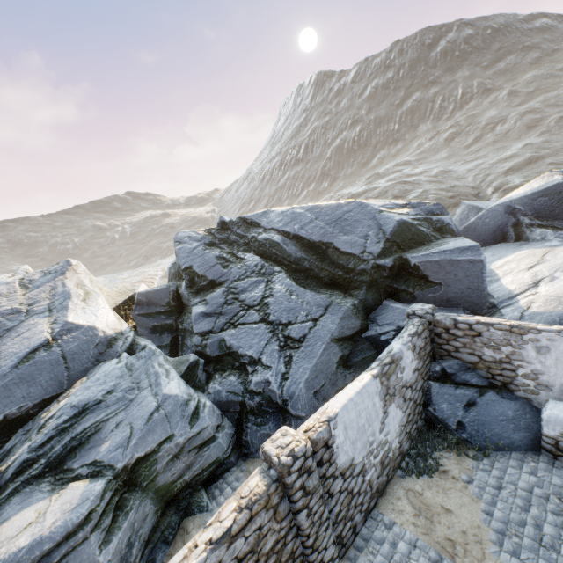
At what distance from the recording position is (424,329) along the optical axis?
8.20 metres

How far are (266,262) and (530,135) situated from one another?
47.2 metres

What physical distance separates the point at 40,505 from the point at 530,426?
39.1 ft

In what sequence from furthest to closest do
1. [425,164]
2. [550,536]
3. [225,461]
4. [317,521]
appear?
[425,164], [225,461], [550,536], [317,521]

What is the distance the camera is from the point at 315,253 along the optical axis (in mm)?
12539

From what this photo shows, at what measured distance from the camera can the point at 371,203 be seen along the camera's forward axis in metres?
13.4

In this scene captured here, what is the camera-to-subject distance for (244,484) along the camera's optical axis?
4.62m

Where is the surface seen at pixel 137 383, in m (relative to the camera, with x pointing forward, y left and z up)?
(8.76, 4.47, -3.16)

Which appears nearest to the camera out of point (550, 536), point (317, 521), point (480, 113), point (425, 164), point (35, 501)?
point (317, 521)

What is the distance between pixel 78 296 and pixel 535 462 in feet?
55.4

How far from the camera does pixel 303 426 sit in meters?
5.48

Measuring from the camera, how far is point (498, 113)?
4753cm

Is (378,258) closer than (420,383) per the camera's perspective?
No

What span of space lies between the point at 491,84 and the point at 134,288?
7789 cm

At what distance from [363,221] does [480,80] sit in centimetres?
7240

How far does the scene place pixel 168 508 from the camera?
7445 millimetres

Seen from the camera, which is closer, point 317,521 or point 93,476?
point 317,521

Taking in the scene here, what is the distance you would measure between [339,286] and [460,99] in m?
71.5

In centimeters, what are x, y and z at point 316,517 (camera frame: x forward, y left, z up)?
(504, -62, -422)

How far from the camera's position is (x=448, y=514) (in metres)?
6.14

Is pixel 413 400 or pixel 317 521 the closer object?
pixel 317 521

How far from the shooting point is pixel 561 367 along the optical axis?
6711 millimetres

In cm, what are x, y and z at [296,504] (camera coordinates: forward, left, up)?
(472, -24, -374)
